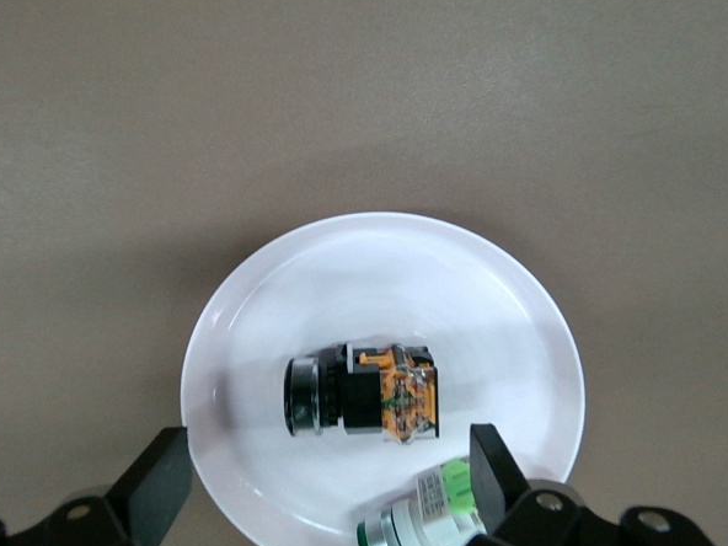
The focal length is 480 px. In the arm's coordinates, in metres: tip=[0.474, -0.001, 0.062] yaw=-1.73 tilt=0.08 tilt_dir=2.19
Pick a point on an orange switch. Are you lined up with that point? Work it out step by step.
Orange switch: at (365, 395)
Going straight down, the gripper lands at: (340, 379)
Gap right in the picture ≈ 0.011 m
Gap up in the picture ≈ -0.007 m
Picture right, in the arm's axes = (cos(yaw), sin(yaw)) = (cos(-1.73), sin(-1.73)) = (-0.159, -0.987)
Picture up, in the arm's axes = (-sin(yaw), cos(yaw)) = (0.987, -0.159)
Move = gap right × picture right + gap up × picture up = 0.011 × (-0.159, -0.987) + (-0.007) × (0.987, -0.159) = (-0.009, -0.010) m
New position = tip + move = (0.474, -0.001) + (-0.009, -0.010) = (0.465, -0.011) m
Distance to move = √((-0.009)² + (-0.010)²) = 0.013 m
Lined up (within 0.02 m)? 0.013 < 0.02, so yes
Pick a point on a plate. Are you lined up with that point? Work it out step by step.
Plate: at (384, 277)
Going straight down, the gripper lands at: (340, 379)
Gap right in the picture ≈ 0.020 m
Gap up in the picture ≈ 0.041 m
Picture right, in the arm's axes = (cos(yaw), sin(yaw)) = (cos(-1.73), sin(-1.73)) = (-0.159, -0.987)
Picture up, in the arm's axes = (-sin(yaw), cos(yaw)) = (0.987, -0.159)
Move = gap right × picture right + gap up × picture up = 0.020 × (-0.159, -0.987) + 0.041 × (0.987, -0.159) = (0.037, -0.026) m
New position = tip + move = (0.474, -0.001) + (0.037, -0.026) = (0.511, -0.027) m
Distance to move = √(0.037² + (-0.026)²) = 0.045 m
Lined up (within 0.02 m)? 0.045 ≥ 0.02, so no
